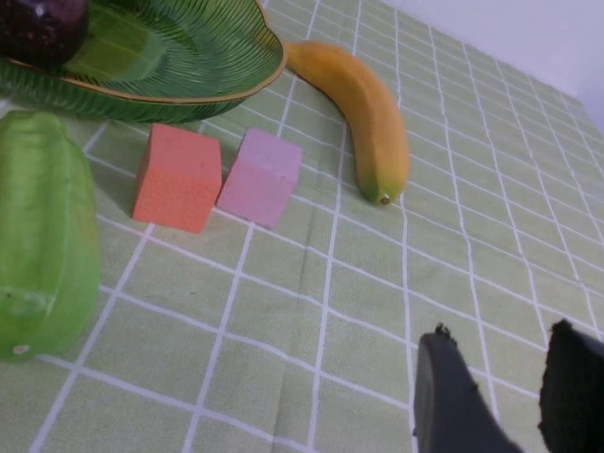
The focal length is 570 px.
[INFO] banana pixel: 360,107
